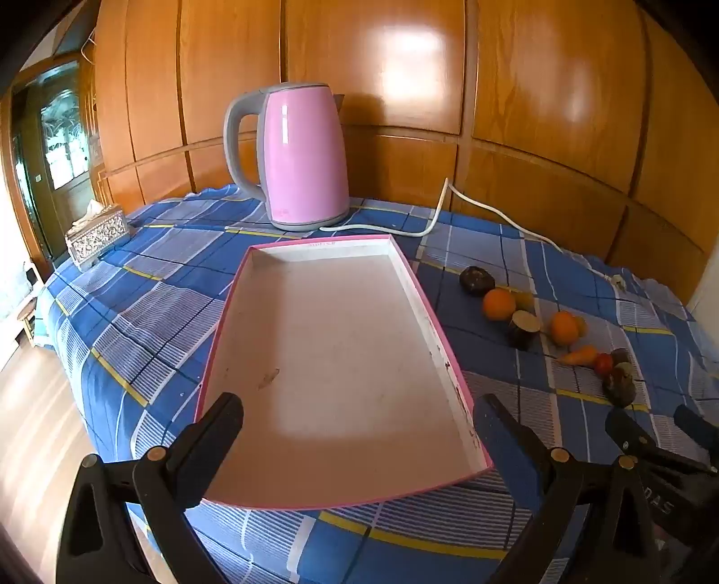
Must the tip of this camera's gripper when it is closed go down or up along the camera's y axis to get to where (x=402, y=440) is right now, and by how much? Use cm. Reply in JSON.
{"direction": "down", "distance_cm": 5.4}

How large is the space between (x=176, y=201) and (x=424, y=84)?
2.414 feet

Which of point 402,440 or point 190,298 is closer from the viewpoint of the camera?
point 402,440

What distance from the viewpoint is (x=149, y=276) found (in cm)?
35.3

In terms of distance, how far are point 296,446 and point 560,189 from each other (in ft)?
1.922

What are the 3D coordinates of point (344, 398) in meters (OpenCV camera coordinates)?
(-0.009, 0.065, 0.202)

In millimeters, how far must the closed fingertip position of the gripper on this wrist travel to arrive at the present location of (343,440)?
71

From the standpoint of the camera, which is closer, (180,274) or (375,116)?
(180,274)

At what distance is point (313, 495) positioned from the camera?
0.480 feet

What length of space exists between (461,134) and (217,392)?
54.5 cm

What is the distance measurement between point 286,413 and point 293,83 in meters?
0.414

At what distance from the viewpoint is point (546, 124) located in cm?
31.9

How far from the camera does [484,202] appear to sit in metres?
0.471

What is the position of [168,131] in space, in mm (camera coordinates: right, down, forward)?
(-587, -567, 568)

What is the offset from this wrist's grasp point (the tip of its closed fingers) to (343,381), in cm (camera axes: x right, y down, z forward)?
(-1.0, 1.9, 8.3)

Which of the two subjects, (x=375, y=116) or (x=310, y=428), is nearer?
(x=310, y=428)

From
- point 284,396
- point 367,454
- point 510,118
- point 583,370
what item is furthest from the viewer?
point 510,118

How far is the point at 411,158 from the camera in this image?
0.470m

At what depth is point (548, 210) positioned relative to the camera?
422mm

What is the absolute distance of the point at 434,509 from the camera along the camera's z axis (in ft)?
0.455

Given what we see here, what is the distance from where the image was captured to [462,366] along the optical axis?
0.230m

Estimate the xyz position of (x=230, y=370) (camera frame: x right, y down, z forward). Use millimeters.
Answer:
(-108, 49, 216)

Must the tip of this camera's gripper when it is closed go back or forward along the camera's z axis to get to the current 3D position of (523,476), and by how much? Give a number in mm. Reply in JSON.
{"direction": "back", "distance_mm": 72}

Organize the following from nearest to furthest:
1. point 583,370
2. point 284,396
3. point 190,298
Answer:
point 284,396
point 583,370
point 190,298

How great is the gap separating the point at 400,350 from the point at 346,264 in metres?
0.147

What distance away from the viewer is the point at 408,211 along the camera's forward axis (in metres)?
0.479

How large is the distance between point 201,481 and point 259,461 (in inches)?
4.46
